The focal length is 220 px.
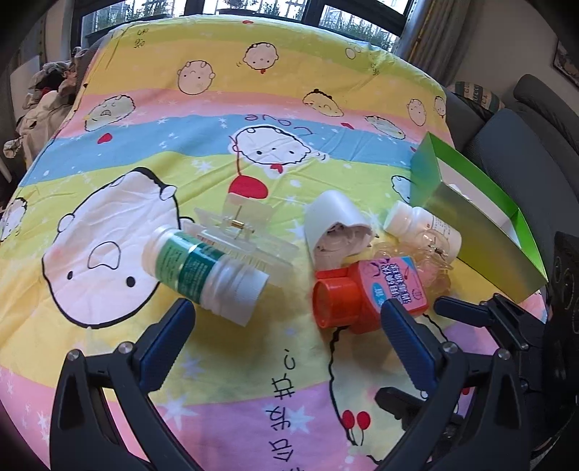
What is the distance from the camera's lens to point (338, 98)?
454 millimetres

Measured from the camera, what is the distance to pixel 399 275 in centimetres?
14.8

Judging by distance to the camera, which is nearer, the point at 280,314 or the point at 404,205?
the point at 280,314

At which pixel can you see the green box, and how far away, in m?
(481, 232), 0.187 m

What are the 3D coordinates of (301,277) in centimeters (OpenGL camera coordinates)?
(0.9, -3.1, -17.0)

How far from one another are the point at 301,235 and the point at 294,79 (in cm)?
40.3

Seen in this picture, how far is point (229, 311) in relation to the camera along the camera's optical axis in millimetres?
120

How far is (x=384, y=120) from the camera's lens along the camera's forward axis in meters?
0.470

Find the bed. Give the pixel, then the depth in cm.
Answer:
(145, 145), 22.4 cm

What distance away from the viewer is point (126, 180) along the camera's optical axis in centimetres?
17.4

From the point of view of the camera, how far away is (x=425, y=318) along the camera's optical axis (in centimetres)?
16.7

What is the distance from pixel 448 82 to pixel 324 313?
156.5 cm

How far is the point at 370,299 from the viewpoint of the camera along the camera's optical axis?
13.2 cm

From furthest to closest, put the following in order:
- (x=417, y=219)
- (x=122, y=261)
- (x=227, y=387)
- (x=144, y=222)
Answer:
(x=417, y=219), (x=144, y=222), (x=122, y=261), (x=227, y=387)

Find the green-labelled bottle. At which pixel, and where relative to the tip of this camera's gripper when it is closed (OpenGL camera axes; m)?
(203, 270), offset (-0.050, 0.016, 0.011)

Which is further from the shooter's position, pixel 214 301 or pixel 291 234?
pixel 291 234

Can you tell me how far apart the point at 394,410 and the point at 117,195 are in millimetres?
274

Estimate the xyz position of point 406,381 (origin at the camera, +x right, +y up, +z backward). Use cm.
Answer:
(9.0, -11.1, -12.8)

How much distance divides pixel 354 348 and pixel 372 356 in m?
0.017

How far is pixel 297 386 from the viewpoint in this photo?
4.61 inches

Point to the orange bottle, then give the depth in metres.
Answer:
[366, 294], 0.134 metres
